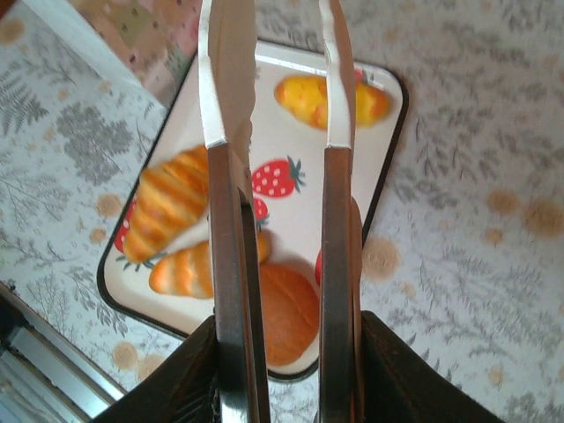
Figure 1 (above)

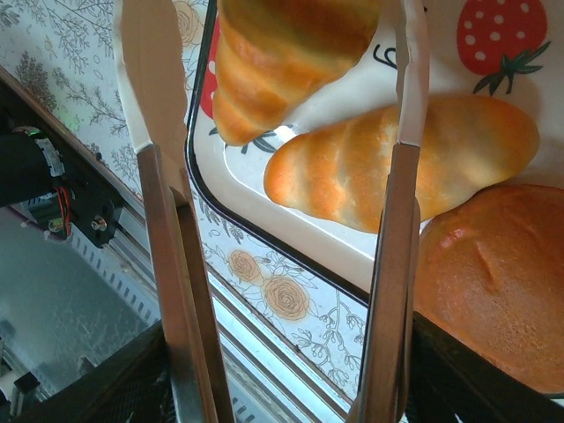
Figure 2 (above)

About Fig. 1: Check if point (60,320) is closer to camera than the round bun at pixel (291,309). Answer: No
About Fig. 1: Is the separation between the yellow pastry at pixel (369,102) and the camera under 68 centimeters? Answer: Yes
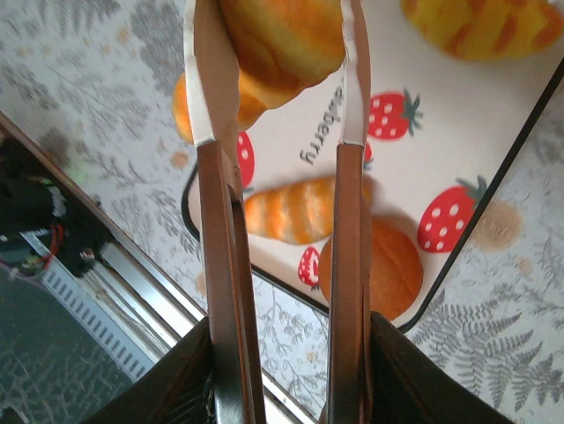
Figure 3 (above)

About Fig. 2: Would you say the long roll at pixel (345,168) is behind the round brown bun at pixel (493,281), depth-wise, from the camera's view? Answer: Yes
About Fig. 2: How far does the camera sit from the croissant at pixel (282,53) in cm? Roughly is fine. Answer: 15 centimeters
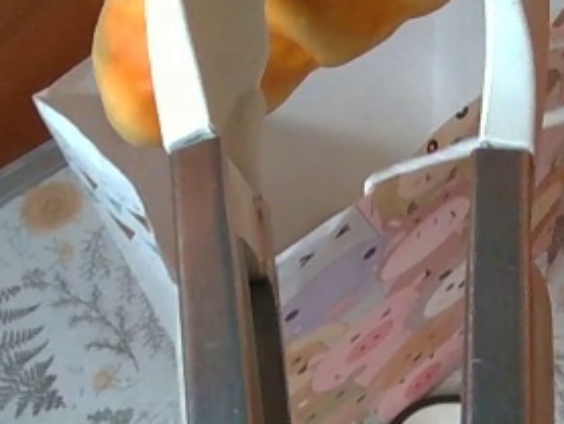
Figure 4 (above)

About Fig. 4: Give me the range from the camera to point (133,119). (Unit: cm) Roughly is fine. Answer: 18 centimeters
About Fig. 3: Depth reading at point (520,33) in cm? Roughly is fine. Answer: 27 centimeters
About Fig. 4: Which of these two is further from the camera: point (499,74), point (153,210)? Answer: Point (153,210)
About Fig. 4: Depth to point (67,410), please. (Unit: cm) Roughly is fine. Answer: 52 centimeters
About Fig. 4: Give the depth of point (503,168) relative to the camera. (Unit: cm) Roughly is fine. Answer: 9 centimeters
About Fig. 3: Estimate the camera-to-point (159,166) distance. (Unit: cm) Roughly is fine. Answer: 39 centimeters
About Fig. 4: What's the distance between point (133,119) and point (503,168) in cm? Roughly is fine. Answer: 11 centimeters
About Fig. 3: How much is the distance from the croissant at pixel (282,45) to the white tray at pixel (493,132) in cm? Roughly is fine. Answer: 25 centimeters
